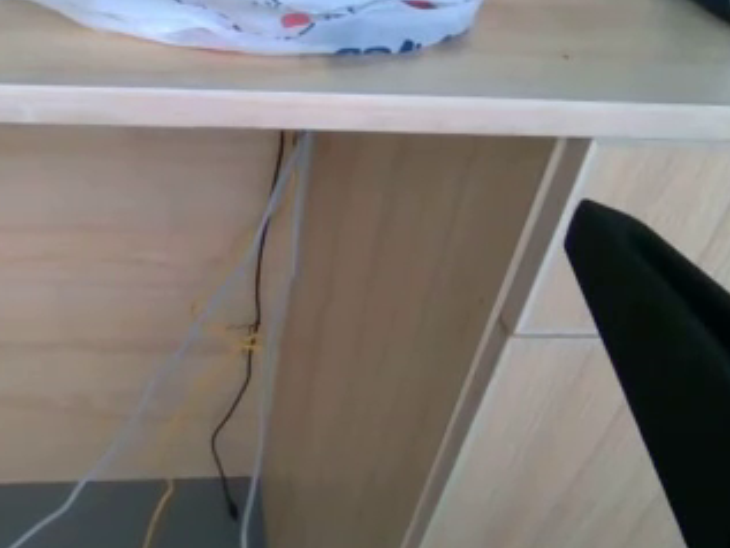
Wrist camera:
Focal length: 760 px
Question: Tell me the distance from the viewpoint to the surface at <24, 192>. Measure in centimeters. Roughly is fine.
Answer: 85

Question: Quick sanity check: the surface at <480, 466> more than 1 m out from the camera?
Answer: no

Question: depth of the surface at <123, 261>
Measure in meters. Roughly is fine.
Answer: 0.95

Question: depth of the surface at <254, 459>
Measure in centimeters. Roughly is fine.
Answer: 122

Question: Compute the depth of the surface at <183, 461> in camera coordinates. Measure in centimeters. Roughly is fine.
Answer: 123

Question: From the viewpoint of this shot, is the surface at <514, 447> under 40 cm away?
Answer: no

